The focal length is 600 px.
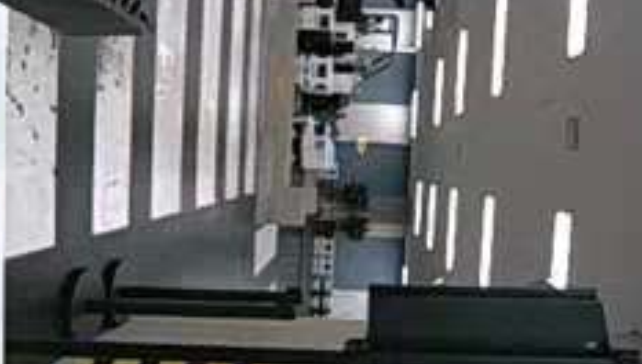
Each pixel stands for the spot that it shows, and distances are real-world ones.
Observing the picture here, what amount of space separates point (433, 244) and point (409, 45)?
4.581 metres

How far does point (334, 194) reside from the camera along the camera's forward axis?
12.595 meters

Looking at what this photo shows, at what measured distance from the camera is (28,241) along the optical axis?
2.113 meters

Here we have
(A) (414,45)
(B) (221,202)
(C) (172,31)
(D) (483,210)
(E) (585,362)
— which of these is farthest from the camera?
(A) (414,45)

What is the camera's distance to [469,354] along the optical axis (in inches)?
64.73

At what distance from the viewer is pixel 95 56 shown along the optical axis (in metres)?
2.573

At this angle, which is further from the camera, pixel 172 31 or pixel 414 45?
pixel 414 45

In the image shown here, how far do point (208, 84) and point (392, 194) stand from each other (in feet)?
27.576

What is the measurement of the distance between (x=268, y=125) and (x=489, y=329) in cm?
582.3

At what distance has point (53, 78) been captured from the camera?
2.241 meters

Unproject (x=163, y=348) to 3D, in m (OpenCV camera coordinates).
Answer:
(-0.435, 0.469, 1.689)

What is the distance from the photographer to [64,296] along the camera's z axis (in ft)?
7.862

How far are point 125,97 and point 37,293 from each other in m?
1.091

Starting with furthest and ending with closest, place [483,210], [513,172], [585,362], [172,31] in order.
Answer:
[483,210], [513,172], [172,31], [585,362]

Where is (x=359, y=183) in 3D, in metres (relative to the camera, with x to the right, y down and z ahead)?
(0.839, 0.038, 12.550)

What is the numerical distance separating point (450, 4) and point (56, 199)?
338.50 inches

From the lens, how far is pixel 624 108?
3504mm

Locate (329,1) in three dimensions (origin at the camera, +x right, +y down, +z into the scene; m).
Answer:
(0.154, -2.810, 9.438)

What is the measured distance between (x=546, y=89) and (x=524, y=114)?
0.666m

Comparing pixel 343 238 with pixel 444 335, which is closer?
pixel 444 335

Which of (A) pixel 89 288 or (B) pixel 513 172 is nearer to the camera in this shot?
(A) pixel 89 288

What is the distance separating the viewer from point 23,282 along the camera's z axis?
2098 mm

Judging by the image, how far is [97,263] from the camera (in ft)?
8.852
